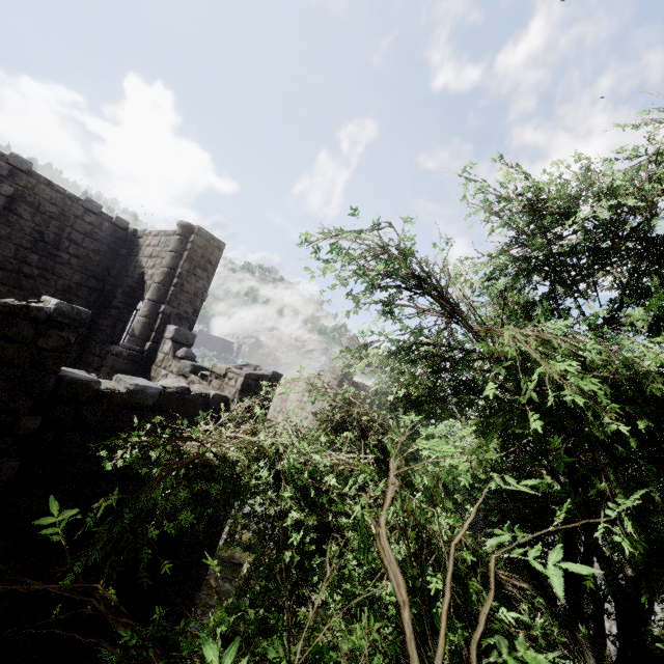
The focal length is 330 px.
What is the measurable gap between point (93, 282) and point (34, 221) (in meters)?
2.77

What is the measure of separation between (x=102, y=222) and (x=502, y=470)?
16.1m

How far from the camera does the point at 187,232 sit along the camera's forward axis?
1173cm

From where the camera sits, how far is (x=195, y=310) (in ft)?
39.7

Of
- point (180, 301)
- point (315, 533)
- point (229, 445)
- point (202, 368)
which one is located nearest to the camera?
point (315, 533)

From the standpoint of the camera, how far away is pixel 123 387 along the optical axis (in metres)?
6.59

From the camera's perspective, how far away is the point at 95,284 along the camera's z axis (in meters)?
13.8

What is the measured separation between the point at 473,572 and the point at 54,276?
15.8 metres

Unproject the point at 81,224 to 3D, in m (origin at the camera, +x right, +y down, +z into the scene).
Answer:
(-9.83, -4.21, 13.03)

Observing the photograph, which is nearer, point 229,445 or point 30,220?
point 229,445

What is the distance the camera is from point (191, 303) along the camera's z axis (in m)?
11.9

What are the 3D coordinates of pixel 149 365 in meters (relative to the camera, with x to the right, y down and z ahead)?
(-6.02, 1.11, 10.98)

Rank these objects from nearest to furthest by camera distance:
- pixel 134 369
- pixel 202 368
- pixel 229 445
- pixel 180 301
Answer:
pixel 229 445
pixel 202 368
pixel 134 369
pixel 180 301

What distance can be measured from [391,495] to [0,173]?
16.0 meters

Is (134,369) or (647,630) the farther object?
(134,369)

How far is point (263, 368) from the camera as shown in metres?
9.55

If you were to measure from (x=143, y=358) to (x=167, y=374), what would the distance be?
1.27 metres

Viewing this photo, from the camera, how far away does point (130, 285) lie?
13383mm

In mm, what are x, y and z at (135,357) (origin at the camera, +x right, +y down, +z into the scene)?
(-6398, 827, 10805)

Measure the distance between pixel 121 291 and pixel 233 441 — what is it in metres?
11.9

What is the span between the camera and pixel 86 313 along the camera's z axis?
209 inches

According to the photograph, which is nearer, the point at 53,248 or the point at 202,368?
the point at 202,368

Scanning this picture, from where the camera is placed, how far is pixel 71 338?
5234 millimetres
